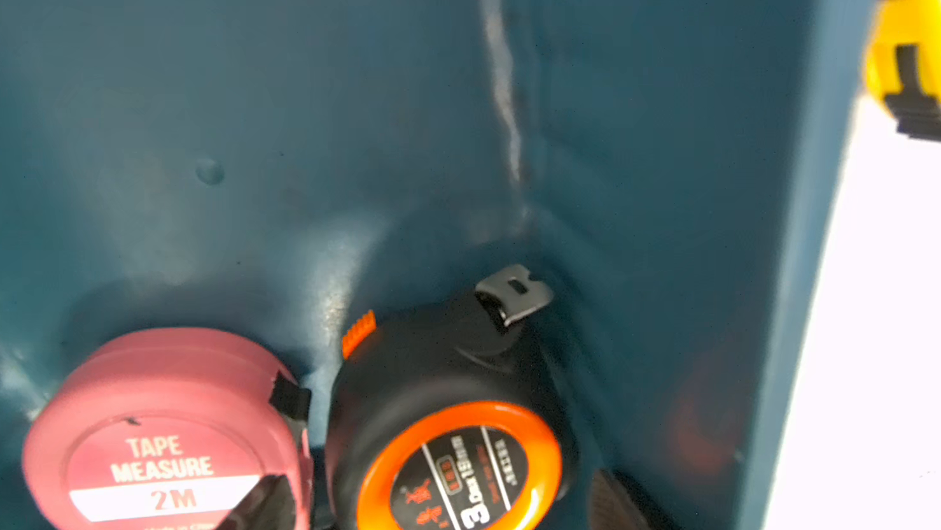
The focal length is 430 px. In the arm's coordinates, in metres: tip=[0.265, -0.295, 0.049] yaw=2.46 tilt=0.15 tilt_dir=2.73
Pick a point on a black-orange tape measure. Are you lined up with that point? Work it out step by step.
Black-orange tape measure: pixel (453, 392)
Spot straight below the gripper: (426, 488)
Offset right in the picture ≈ 0.006 m
Offset up in the picture ≈ 0.026 m
Picture right, in the arm's axes = (cos(yaw), sin(yaw)) = (cos(2.46), sin(2.46)) = (-0.777, 0.630)
Picture up, in the arm's axes = (-sin(yaw), cos(yaw)) = (-0.630, -0.777)
Move = offset right × picture right + offset up × picture up = 0.006 × (-0.777, 0.630) + 0.026 × (-0.630, -0.777) = (-0.021, -0.016) m
Target = tip + move = (0.265, -0.295) + (-0.021, -0.016) = (0.244, -0.311) m
Distance to move = √((-0.021)² + (-0.016)²) = 0.026 m
Lined up (within 0.02 m)? 0.026 ≥ 0.02, so no
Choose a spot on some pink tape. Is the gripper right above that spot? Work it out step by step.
Pink tape: pixel (155, 392)
Spot straight below the gripper: (426, 488)
Offset right in the picture ≈ -0.055 m
Offset up in the picture ≈ 0.022 m
Picture right, in the arm's axes = (cos(yaw), sin(yaw)) = (cos(2.46), sin(2.46)) = (-0.777, 0.630)
Picture up, in the arm's axes = (-sin(yaw), cos(yaw)) = (-0.630, -0.777)
Move = offset right × picture right + offset up × picture up = -0.055 × (-0.777, 0.630) + 0.022 × (-0.630, -0.777) = (0.029, -0.052) m
Target = tip + move = (0.265, -0.295) + (0.029, -0.052) = (0.294, -0.347) m
Distance to move = √(0.029² + (-0.052)²) = 0.060 m
Lined up (within 0.02 m)? 0.060 ≥ 0.02, so no
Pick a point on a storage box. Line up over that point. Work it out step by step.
Storage box: pixel (195, 60)
Spot straight below the gripper: (426, 488)
Offset right in the picture ≈ -0.040 m
Offset up in the picture ≈ 0.082 m
Picture right, in the arm's axes = (cos(yaw), sin(yaw)) = (cos(2.46), sin(2.46)) = (-0.777, 0.630)
Picture up, in the arm's axes = (-sin(yaw), cos(yaw)) = (-0.630, -0.777)
Move = offset right × picture right + offset up × picture up = -0.040 × (-0.777, 0.630) + 0.082 × (-0.630, -0.777) = (-0.021, -0.089) m
Target = tip + move = (0.265, -0.295) + (-0.021, -0.089) = (0.244, -0.384) m
Distance to move = √((-0.021)² + (-0.089)²) = 0.091 m
Already lined up (within 0.02 m)? 0.091 ≥ 0.02, so no
